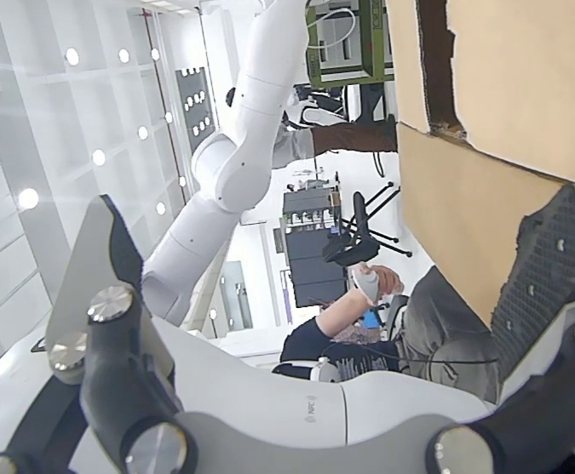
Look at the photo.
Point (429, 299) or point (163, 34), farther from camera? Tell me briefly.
Probably point (163, 34).
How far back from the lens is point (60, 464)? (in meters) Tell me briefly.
Maybe 0.08 m.
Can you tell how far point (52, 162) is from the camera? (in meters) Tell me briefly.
Its depth is about 4.58 m.
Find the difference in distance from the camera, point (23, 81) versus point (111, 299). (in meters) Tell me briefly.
Close to 4.11 m.
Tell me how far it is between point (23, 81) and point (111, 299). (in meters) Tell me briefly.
My estimate is 5.19 m.
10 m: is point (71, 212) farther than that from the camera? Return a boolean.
False
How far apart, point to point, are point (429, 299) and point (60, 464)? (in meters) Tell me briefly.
I get 1.00 m.
